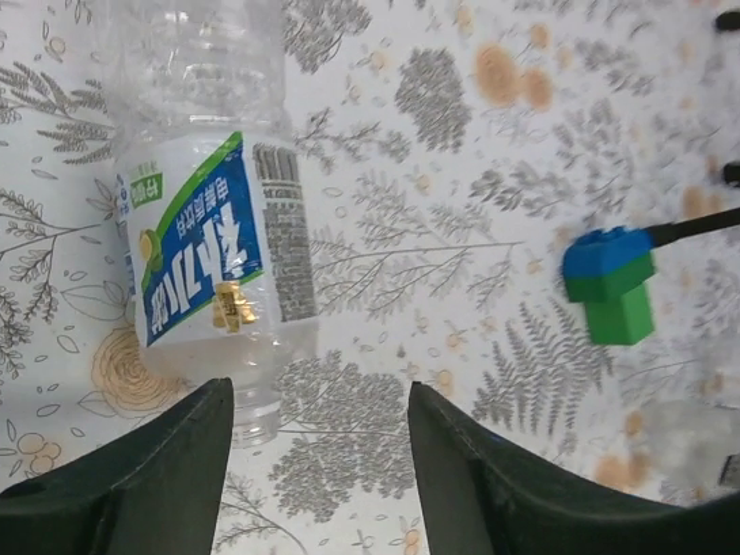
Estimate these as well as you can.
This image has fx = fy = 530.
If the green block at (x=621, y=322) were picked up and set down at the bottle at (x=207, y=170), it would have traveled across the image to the left.
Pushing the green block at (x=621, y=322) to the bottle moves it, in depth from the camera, closer
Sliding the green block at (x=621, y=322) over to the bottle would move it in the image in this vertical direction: up.
